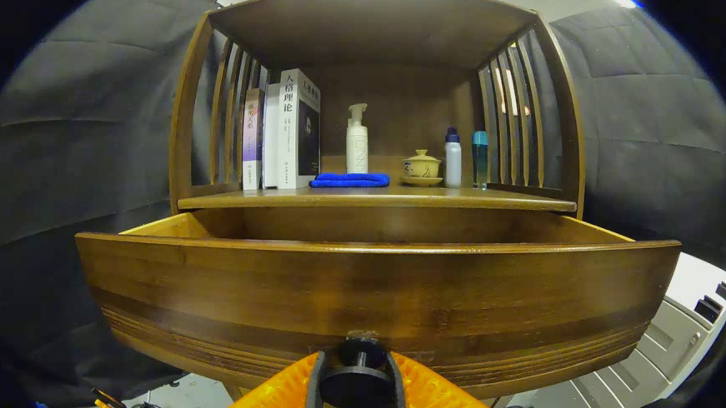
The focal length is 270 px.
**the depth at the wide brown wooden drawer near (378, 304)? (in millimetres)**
134

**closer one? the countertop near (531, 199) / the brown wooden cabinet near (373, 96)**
countertop

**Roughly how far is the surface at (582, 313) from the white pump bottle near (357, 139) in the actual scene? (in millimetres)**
493

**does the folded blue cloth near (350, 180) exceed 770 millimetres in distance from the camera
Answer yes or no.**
No

